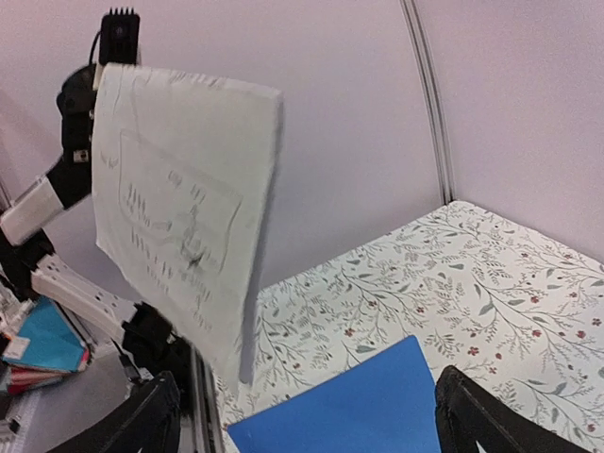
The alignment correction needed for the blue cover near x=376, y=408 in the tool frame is 0.053 metres right and 0.125 metres down.
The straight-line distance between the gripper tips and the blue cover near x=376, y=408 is 0.153 metres.
